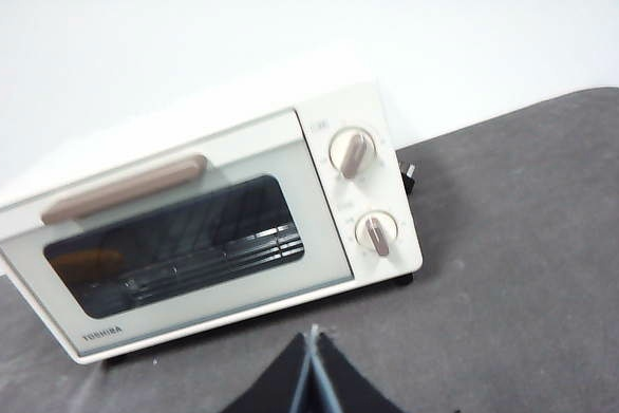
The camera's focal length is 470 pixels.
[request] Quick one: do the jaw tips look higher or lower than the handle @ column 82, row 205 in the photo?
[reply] The jaw tips are lower in the photo.
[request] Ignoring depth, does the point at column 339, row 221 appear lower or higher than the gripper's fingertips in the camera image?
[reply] The point at column 339, row 221 is higher in the camera image.
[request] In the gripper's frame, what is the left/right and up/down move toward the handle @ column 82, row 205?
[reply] Move 17.4 centimetres left and 2.6 centimetres down.
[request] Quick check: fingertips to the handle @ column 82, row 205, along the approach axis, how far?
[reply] Estimated 23.8 centimetres.
